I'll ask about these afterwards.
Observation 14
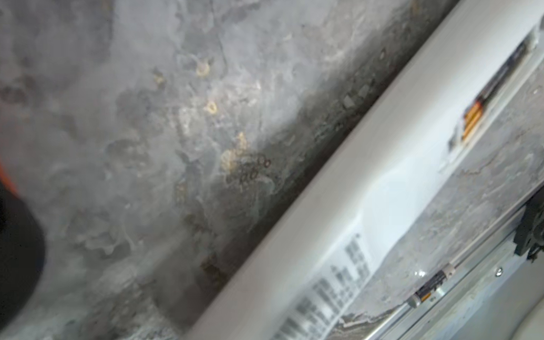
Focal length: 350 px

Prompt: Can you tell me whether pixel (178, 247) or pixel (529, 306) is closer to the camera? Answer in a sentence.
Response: From the camera's viewpoint, the closer of pixel (178, 247) and pixel (529, 306) is pixel (178, 247).

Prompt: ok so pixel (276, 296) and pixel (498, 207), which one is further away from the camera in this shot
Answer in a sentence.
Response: Between pixel (498, 207) and pixel (276, 296), the one that lies farther from the camera is pixel (498, 207).

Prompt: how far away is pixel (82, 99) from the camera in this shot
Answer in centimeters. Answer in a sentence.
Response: The camera is separated from pixel (82, 99) by 6.9 centimeters.

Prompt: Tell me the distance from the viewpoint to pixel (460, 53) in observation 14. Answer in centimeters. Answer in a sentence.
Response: From where the picture was taken, pixel (460, 53) in observation 14 is about 10.9 centimeters away.

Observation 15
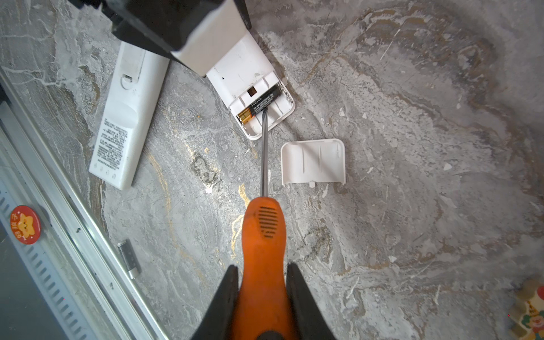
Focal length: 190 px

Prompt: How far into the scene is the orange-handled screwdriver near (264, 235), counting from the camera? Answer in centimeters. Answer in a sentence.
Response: The orange-handled screwdriver near (264, 235) sits 8.7 centimeters from the camera.

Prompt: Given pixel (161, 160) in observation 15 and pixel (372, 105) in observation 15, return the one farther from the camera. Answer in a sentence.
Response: Of pixel (161, 160) in observation 15 and pixel (372, 105) in observation 15, the camera is farther from pixel (161, 160) in observation 15.

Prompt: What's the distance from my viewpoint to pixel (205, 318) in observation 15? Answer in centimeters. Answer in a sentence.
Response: Pixel (205, 318) in observation 15 is at a depth of 6.3 centimeters.

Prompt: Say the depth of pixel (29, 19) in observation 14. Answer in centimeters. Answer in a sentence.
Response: Seen from the camera, pixel (29, 19) in observation 14 lies at a depth of 5.8 centimeters.

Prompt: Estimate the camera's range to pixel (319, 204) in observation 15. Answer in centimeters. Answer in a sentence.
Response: The depth of pixel (319, 204) in observation 15 is 18.0 centimeters.

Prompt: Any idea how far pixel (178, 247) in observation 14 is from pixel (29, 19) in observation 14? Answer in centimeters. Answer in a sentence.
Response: The 3D distance between pixel (178, 247) in observation 14 and pixel (29, 19) in observation 14 comes to 6.3 centimeters.

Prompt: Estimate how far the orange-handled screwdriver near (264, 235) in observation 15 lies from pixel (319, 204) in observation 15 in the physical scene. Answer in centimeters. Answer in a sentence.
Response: The distance separating pixel (319, 204) in observation 15 and the orange-handled screwdriver near (264, 235) in observation 15 is roughly 10.8 centimeters.

